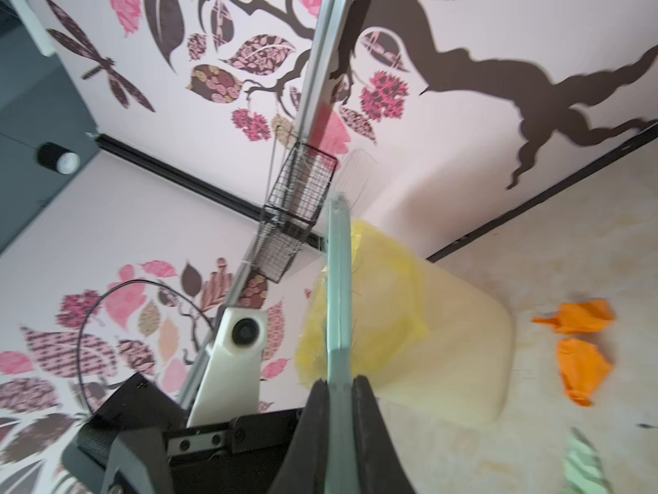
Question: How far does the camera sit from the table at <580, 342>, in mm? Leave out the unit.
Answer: 291

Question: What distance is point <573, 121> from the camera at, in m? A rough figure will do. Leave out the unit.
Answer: 0.37

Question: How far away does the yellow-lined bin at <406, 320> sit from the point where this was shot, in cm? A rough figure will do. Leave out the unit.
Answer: 33

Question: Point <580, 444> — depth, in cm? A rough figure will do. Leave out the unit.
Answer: 28

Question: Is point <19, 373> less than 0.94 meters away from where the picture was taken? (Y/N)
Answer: Y

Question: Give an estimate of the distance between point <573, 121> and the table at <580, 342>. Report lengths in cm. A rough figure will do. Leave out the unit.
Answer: 29

